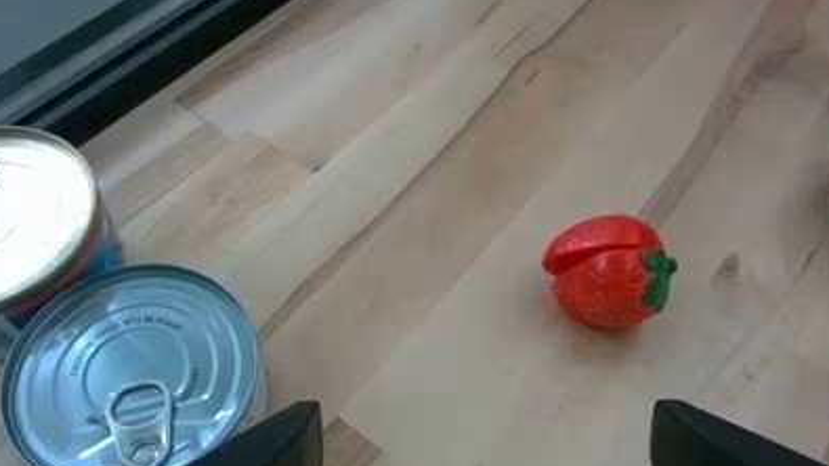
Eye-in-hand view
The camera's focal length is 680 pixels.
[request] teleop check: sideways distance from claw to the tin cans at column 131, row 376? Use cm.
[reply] Best guess: 11.3 centimeters left.
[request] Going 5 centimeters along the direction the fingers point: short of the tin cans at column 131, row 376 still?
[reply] Yes
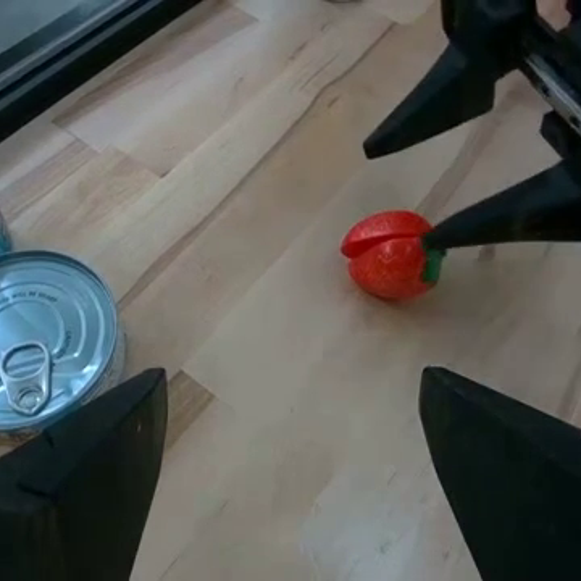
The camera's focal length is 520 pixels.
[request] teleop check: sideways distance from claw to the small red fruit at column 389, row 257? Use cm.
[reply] Best guess: 5.7 centimeters right.
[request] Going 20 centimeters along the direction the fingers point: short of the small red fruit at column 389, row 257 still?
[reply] No
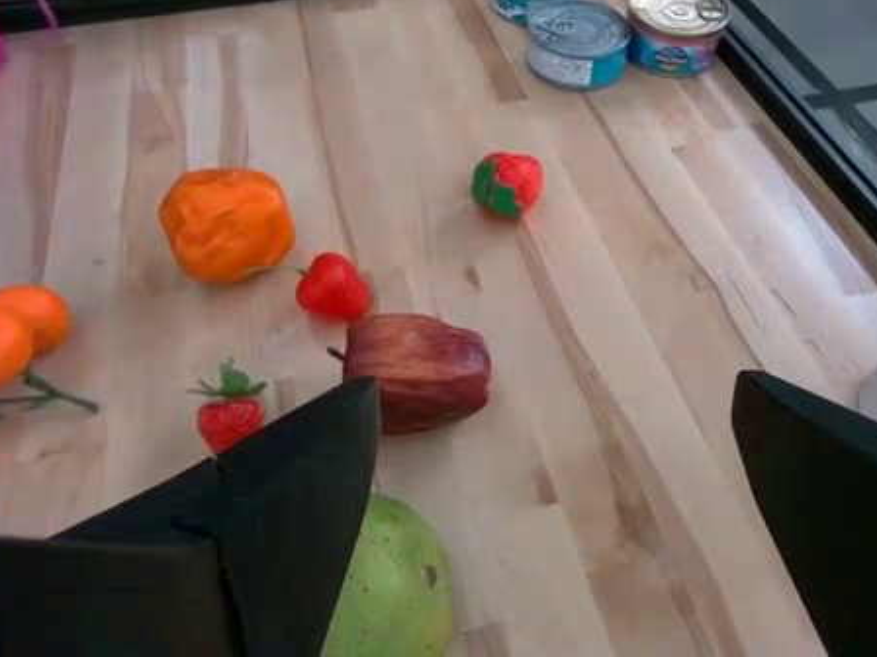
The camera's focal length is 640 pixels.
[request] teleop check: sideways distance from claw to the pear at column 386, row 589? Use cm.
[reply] Best guess: 5.7 centimeters left.
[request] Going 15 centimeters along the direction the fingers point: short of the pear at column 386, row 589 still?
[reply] No
